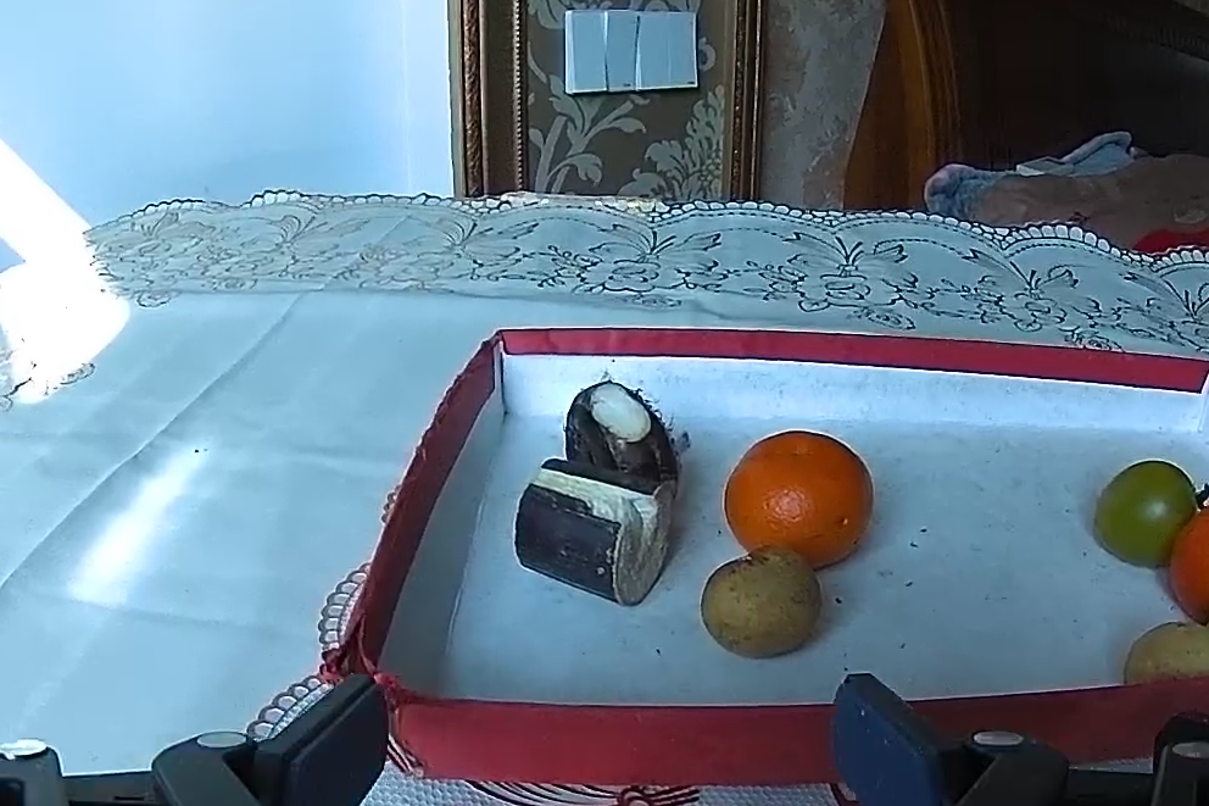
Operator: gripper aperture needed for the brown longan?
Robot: 1.3 in.
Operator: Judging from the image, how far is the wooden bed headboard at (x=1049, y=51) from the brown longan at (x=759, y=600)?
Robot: 58.9 in.
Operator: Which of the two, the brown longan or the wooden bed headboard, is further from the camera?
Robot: The wooden bed headboard.
